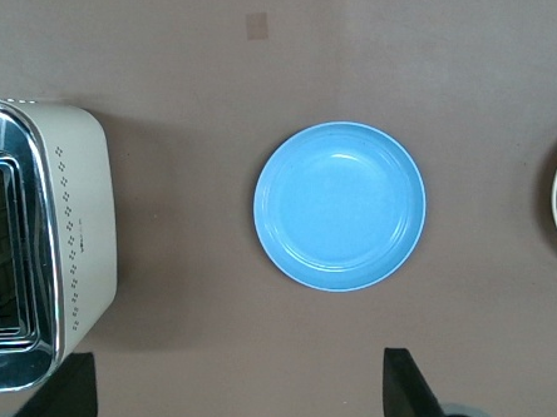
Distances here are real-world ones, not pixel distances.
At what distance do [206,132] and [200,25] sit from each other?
12.1cm

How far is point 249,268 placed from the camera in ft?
1.940

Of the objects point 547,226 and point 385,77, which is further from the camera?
point 547,226

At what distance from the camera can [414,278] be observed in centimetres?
60.3

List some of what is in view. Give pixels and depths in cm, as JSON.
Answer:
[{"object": "toaster", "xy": [75, 223], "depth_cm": 43.7}]

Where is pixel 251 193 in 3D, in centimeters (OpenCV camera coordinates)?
(-3.2, -1.8, 57.5)

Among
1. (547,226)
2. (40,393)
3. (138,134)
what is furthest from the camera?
(547,226)

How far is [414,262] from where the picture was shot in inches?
23.58

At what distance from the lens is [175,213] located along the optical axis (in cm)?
57.6

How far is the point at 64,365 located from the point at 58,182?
301 millimetres

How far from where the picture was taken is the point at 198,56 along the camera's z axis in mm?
544

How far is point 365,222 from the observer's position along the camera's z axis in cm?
57.9

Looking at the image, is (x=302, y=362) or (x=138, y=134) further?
(x=302, y=362)

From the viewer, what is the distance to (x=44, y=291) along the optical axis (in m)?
0.406

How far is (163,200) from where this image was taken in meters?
0.572

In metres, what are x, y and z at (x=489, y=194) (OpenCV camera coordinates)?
(0.255, -0.017, 0.588)

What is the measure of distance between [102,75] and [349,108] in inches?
11.28

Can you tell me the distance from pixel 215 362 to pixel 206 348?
0.021 meters
